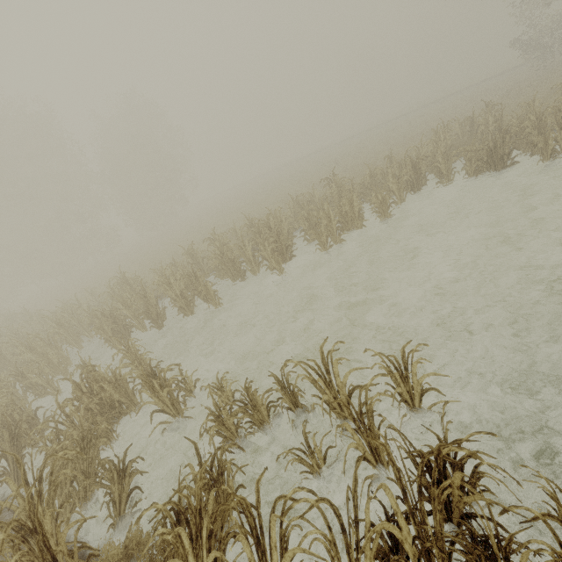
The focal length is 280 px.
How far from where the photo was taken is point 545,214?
7613 mm

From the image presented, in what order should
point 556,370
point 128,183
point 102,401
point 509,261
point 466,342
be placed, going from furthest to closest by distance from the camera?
point 128,183 > point 509,261 > point 102,401 > point 466,342 > point 556,370

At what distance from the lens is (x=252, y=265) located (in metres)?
10.9

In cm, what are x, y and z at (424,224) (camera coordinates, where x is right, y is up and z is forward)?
(511, 202, 1000)

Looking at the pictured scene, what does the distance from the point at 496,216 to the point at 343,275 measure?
4.90 meters

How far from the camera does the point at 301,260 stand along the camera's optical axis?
37.0 feet

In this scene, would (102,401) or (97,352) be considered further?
(97,352)

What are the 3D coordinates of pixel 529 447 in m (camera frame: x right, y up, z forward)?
(3.12, -2.08, 3.52)

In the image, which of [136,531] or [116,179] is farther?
[116,179]

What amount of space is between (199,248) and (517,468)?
1758 centimetres

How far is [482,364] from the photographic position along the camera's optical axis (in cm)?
470

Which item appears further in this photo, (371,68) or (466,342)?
(371,68)

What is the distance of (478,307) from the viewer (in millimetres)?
5793

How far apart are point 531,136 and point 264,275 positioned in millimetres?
10477

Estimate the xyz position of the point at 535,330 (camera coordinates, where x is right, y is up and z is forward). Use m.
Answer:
(4.38, -0.85, 4.84)

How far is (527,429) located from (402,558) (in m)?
2.68

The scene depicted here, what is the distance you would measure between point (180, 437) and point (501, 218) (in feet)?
34.3

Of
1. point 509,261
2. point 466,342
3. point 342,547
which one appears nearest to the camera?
point 342,547

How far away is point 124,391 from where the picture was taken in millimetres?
6473

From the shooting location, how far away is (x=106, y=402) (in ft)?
20.9

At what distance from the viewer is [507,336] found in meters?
4.95
